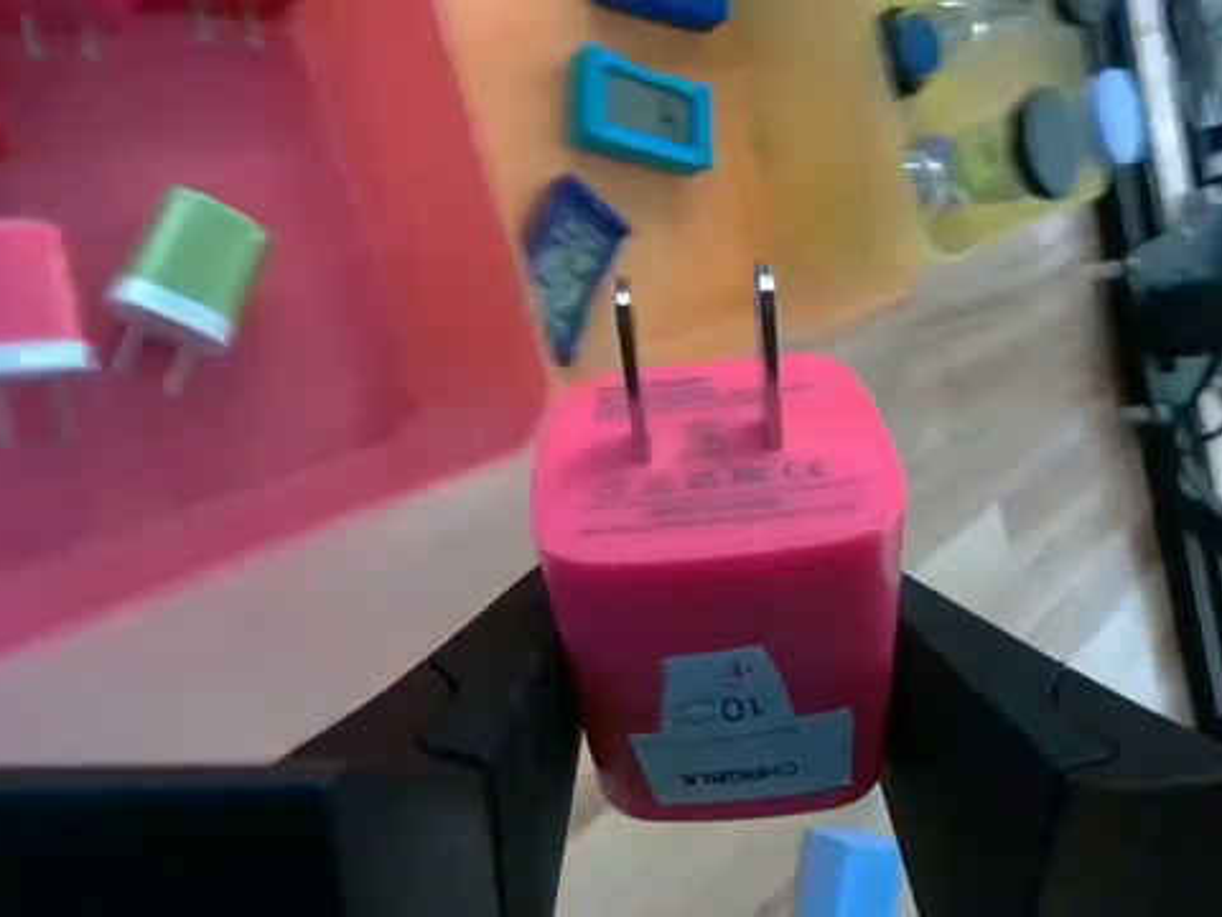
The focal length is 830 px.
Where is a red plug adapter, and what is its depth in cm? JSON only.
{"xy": [719, 495], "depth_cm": 7.6}
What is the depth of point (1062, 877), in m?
0.058
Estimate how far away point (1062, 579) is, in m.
0.546
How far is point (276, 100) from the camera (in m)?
0.251
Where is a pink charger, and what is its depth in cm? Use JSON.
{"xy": [6, 309], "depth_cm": 18.8}
